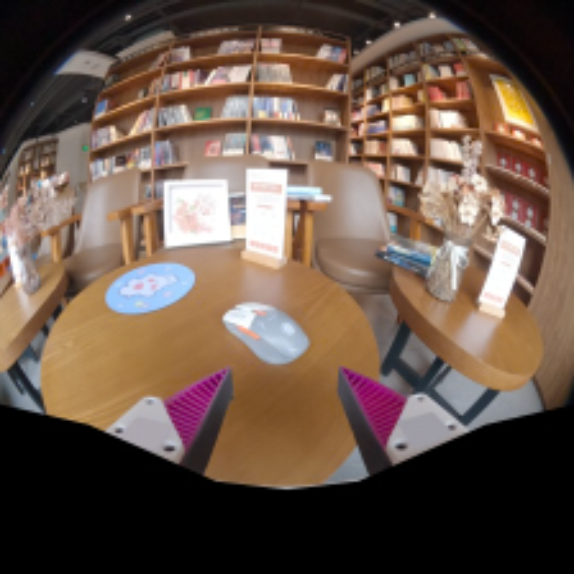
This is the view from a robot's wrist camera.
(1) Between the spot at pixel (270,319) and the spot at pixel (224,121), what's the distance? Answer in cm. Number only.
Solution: 193.1
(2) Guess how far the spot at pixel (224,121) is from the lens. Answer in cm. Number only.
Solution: 146.9
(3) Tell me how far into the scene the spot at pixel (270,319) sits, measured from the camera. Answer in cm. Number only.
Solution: 29.1
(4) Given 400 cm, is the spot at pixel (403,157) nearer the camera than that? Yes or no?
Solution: Yes.
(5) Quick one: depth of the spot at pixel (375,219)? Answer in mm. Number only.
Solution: 1117
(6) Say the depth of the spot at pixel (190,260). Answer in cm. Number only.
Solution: 51.2
